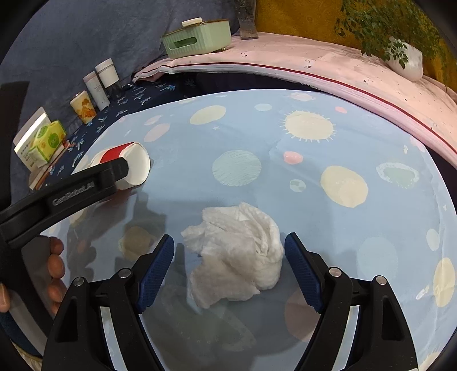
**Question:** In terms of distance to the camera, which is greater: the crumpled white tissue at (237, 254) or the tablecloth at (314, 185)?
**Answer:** the tablecloth

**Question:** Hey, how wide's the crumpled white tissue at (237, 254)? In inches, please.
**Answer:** 2in

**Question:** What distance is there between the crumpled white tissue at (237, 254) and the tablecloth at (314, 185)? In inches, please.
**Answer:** 4in

